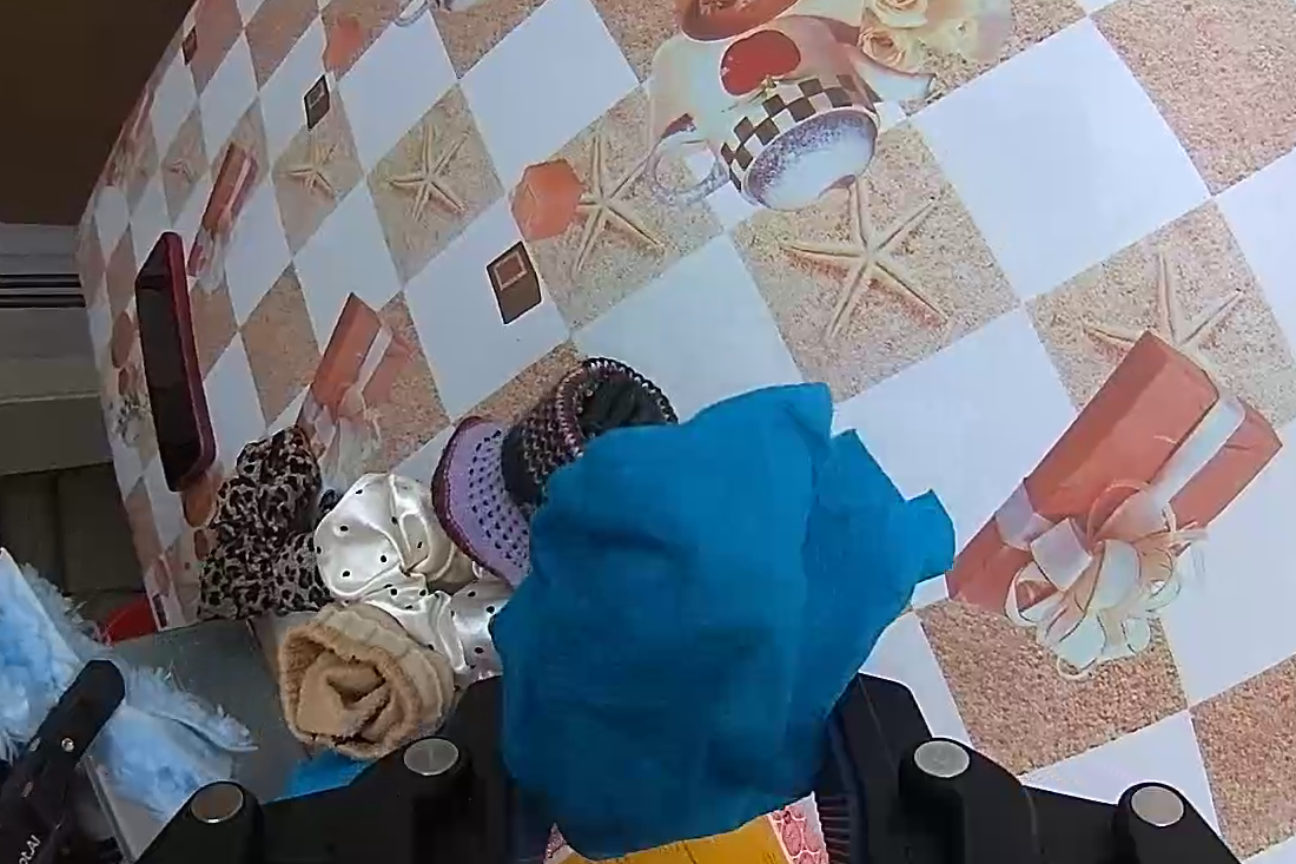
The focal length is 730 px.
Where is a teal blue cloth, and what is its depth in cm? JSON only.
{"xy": [699, 631], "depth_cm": 8.0}
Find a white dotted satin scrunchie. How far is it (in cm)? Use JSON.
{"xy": [387, 554], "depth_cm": 22.4}
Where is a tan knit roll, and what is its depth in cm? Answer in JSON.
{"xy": [357, 684], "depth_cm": 19.7}
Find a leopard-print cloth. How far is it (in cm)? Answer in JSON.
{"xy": [263, 531], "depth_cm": 29.1}
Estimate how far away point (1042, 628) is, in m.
0.183
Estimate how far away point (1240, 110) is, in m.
0.144
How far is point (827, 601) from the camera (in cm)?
8.7
